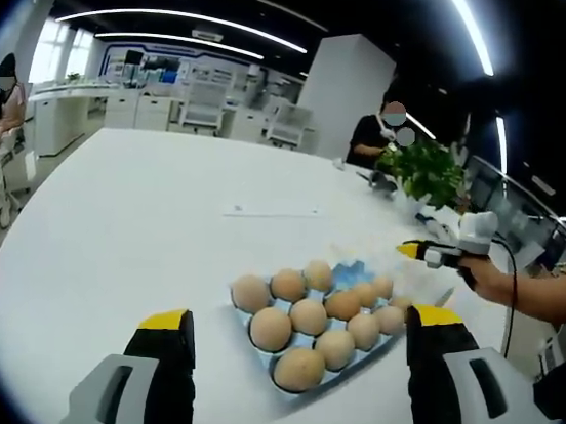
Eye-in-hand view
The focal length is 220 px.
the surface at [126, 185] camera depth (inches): 15
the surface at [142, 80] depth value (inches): 139
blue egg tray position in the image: [349, 273]
